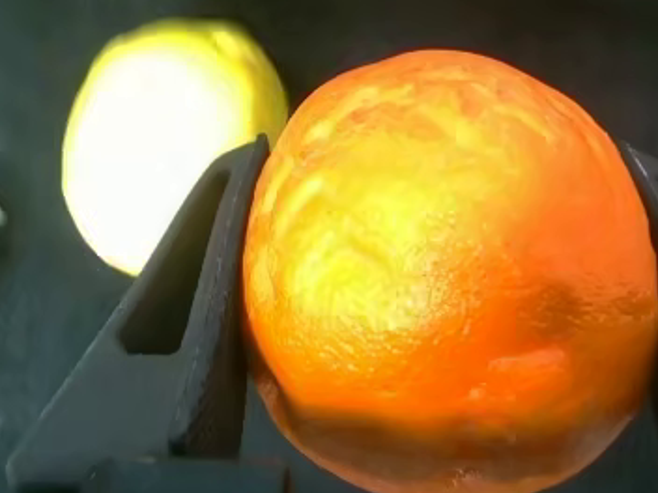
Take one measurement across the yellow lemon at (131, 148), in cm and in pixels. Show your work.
Physical size ≈ 7.4 cm
Edges: (68, 211), (248, 34)
Size in pixels = sqrt((248 - 68)^2 + (211 - 34)^2) = 252 px
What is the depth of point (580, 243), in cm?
8.6
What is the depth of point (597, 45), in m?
0.205
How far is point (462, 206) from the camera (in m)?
0.082
